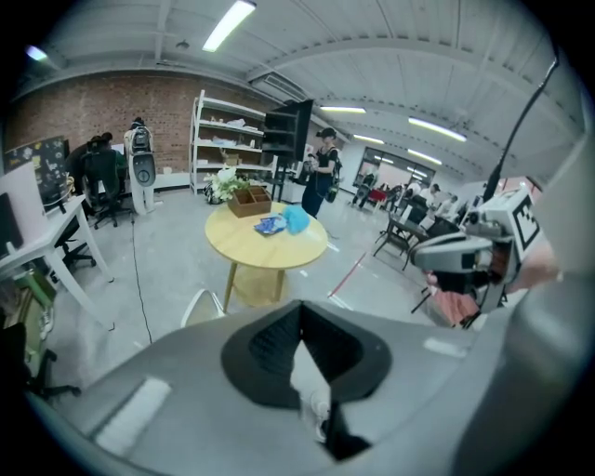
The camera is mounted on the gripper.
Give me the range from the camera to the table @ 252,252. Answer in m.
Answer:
0.49
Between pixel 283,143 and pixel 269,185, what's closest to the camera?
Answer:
pixel 283,143
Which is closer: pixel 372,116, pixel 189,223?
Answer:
pixel 189,223
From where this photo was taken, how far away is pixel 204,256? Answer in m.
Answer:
1.26
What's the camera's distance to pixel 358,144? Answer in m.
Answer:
5.17
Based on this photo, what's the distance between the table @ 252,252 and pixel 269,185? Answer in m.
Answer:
3.50
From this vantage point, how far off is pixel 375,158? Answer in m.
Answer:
5.11
